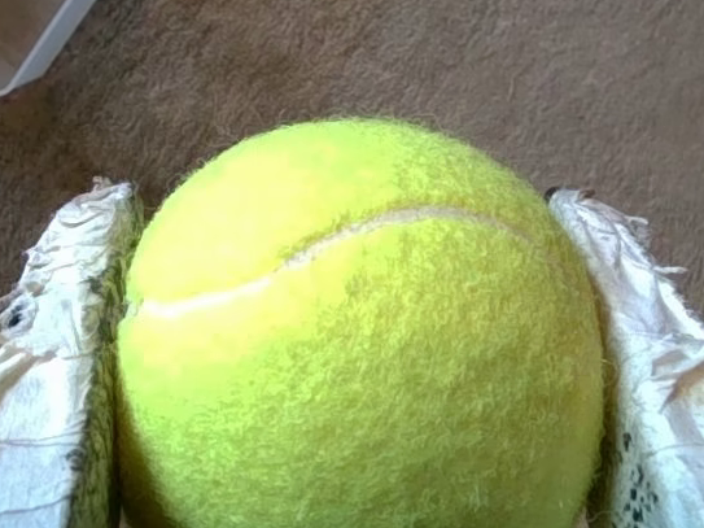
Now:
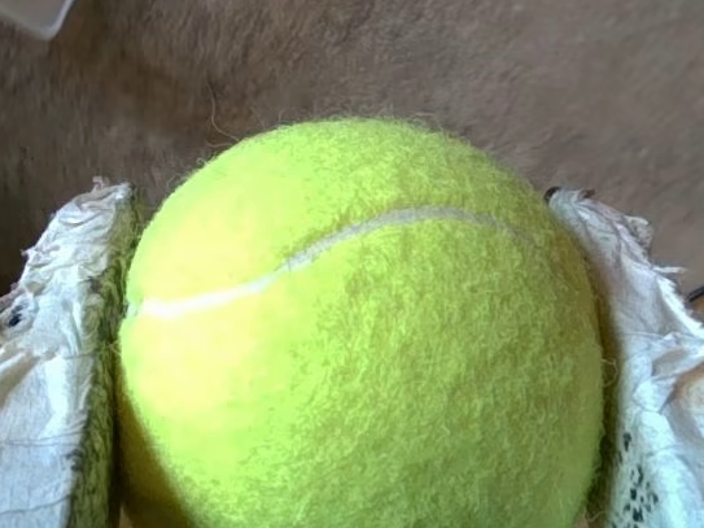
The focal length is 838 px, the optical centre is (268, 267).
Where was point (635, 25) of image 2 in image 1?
[557, 179]
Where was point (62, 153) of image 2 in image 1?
out of view
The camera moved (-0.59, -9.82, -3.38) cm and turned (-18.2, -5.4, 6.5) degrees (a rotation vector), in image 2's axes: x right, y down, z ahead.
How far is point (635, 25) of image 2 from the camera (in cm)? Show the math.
Same point in image 1: (557, 179)
Lens distortion: small
Corrected for the turn = (557, 179) rotated by (18.2, 5.4, -6.5) degrees = (653, -163)
Disparity in y = -163 − 25 = -188 px
Pixels from centre = -163 − 267 = -430 px
Depth = (focal length × move down − pixels from centre × move ahead) ÷ disparity = (838 × (-9.82) − (-430) × (-3.38)) ÷ (-188) = (-8229.16 − 1453.4) ÷ (-188) = -9682.56 ÷ (-188) = 51.5 cm
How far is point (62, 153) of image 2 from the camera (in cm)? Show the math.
Same point in image 1: out of view, so can't triangulate
Depth ≈ 60.0 cm
